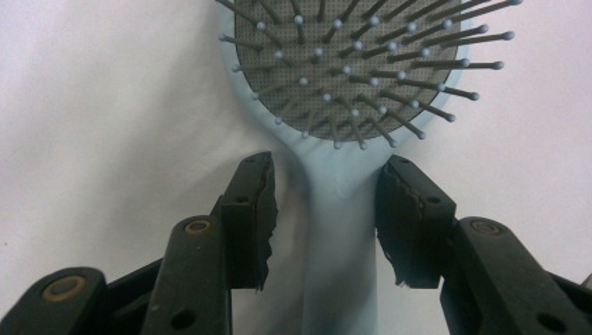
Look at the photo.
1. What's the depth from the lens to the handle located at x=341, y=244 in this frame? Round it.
9 cm
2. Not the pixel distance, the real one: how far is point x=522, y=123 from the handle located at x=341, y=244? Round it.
8 cm
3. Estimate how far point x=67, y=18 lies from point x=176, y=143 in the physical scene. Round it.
5 cm
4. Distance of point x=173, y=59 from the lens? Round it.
10 cm
